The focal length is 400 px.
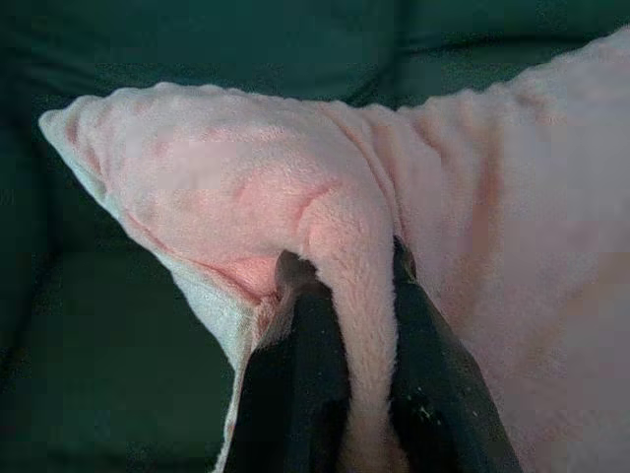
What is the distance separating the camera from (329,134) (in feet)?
0.359

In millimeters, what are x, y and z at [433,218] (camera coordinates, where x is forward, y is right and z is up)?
(111, 32, 5)

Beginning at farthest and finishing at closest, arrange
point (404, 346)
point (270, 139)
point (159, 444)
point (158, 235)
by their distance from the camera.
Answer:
point (159, 444) → point (158, 235) → point (270, 139) → point (404, 346)

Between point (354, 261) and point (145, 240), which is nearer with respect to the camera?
point (354, 261)

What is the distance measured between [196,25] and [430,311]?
1.542 feet

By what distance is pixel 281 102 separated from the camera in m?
0.127

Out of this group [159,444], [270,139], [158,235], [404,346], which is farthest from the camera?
[159,444]

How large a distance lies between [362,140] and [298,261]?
2.24 inches

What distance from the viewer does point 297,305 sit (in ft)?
0.217

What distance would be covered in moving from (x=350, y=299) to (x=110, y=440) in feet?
1.225

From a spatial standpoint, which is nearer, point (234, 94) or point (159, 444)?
point (234, 94)

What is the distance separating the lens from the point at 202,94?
0.440 feet

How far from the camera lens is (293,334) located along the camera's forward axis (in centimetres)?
6.2

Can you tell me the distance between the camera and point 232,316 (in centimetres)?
11.1

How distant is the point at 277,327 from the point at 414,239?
5.3 centimetres

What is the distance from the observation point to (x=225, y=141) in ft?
0.345

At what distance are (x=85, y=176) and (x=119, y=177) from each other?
0.031 m

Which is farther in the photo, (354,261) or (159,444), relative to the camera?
(159,444)

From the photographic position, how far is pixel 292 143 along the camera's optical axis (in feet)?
0.308

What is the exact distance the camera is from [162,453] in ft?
1.145

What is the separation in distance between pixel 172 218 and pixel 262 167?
38mm

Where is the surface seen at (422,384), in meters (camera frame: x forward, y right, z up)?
(0.057, 0.015, -0.021)

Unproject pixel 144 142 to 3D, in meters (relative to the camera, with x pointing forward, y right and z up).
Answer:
(0.125, -0.055, 0.030)
